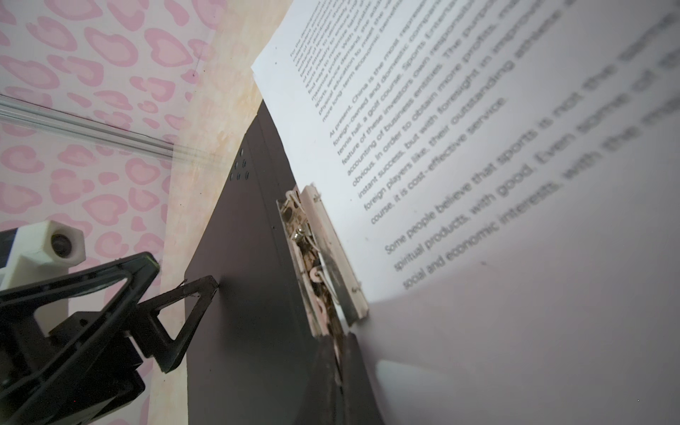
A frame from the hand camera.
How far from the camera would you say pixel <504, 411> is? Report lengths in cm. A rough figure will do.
6cm
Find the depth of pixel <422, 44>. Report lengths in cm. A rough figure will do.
9cm
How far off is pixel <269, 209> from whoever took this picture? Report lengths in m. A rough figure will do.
0.16m
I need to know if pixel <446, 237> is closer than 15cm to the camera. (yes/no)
yes
